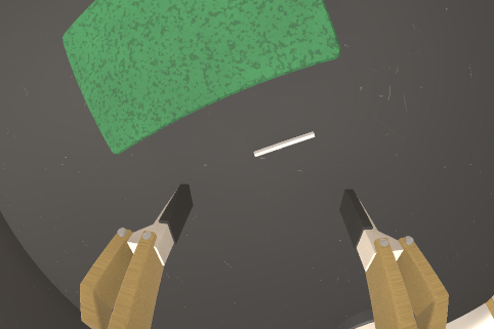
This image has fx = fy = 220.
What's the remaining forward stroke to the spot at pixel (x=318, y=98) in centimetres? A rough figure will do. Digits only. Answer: 1
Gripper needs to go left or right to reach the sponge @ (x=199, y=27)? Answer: left
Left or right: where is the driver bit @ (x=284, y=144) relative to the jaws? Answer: right
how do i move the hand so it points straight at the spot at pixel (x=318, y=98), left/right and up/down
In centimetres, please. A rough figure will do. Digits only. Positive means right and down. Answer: (+3, -6)
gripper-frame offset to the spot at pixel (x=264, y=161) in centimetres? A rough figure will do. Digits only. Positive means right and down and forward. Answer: (+0, -2, +1)
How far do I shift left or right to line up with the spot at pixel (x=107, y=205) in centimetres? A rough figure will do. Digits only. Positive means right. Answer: -14
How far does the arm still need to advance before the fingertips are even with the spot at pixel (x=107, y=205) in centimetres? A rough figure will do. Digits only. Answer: 1
